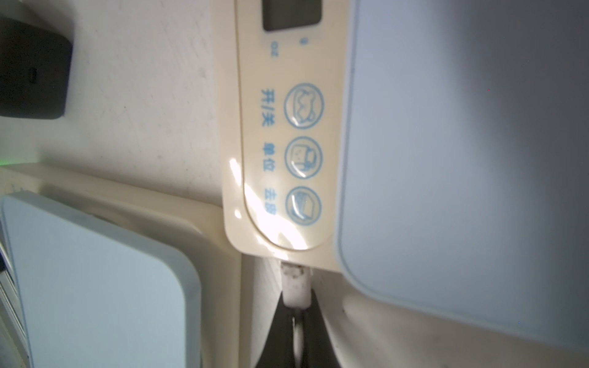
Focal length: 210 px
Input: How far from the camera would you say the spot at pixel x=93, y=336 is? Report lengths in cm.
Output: About 9.7 centimeters.
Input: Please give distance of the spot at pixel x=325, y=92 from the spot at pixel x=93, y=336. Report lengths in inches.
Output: About 5.6 inches.
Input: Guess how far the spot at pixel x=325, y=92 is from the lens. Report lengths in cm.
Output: About 5.5 centimeters.
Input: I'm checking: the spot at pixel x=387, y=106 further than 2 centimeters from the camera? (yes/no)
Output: Yes.
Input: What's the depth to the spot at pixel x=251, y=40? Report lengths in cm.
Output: About 6.0 centimeters.
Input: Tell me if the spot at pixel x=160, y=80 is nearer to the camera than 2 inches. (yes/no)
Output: No.
